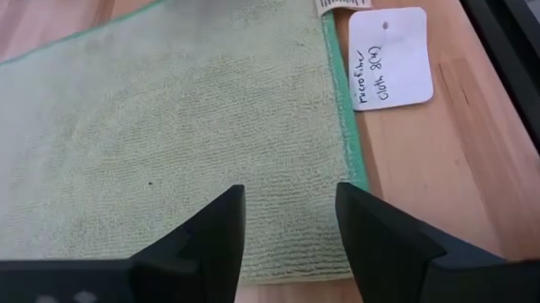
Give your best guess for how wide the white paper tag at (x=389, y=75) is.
Roughly 3.4 centimeters.

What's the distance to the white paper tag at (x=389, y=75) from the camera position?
Roughly 14.2 centimeters.

